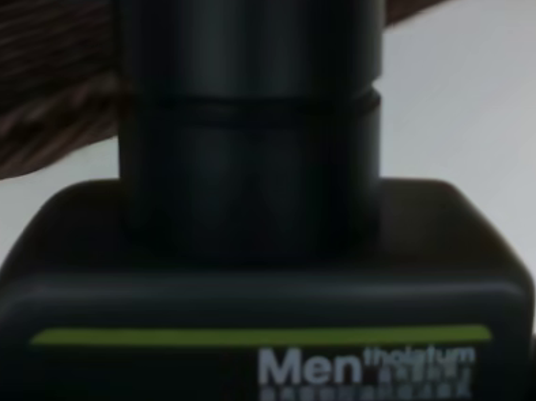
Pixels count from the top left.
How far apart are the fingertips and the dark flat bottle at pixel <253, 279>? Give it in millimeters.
34

